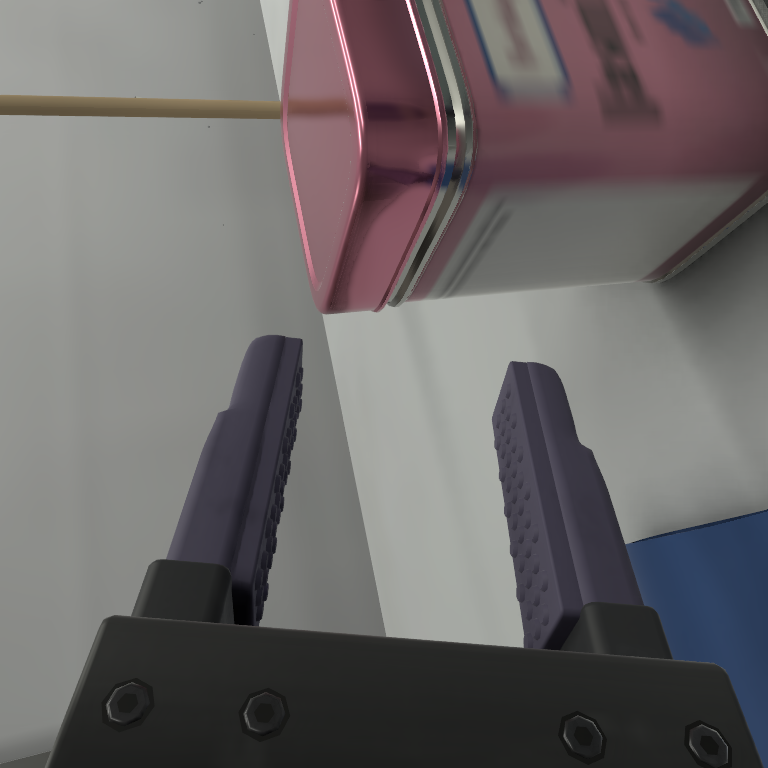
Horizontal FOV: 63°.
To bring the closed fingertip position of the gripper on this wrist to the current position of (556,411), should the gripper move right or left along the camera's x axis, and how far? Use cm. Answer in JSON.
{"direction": "right", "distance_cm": 2.8}

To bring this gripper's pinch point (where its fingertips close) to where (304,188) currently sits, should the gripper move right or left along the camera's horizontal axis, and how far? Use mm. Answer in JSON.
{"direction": "left", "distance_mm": 27}

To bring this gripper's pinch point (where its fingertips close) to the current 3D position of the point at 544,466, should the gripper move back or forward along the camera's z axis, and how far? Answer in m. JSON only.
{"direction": "back", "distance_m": 0.026}

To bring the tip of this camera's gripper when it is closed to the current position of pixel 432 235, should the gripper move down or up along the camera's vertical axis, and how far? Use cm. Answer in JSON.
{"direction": "up", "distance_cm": 3.4}

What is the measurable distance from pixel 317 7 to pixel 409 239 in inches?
2.19

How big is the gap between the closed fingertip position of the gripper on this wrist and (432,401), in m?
0.302

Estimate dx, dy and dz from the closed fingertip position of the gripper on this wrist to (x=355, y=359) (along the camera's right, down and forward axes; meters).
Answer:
(-0.032, -0.023, 0.494)

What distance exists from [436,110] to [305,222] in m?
0.071

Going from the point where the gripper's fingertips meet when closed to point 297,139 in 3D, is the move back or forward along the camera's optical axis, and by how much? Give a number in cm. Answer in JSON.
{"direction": "forward", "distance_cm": 5.1}

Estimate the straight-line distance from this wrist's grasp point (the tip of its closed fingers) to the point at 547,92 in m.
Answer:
0.068

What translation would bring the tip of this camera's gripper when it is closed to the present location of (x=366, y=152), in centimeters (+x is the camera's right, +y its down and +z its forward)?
(-0.7, -4.4, -1.0)

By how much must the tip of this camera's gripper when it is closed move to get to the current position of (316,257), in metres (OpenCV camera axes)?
(-0.023, -0.035, 0.046)

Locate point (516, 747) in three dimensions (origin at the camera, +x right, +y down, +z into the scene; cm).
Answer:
(1.3, 3.5, 6.1)

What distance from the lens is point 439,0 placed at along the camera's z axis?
0.441 feet

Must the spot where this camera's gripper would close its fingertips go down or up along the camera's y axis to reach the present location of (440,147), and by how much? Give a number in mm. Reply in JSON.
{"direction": "up", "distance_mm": 46}

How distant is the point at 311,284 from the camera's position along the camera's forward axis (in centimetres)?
18.3

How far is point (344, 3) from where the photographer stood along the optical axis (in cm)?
12.7

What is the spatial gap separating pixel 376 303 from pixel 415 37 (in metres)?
0.068

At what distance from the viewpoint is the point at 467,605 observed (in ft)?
1.356

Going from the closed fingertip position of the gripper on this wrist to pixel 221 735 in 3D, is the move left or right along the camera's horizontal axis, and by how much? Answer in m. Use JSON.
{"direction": "left", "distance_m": 0.019}
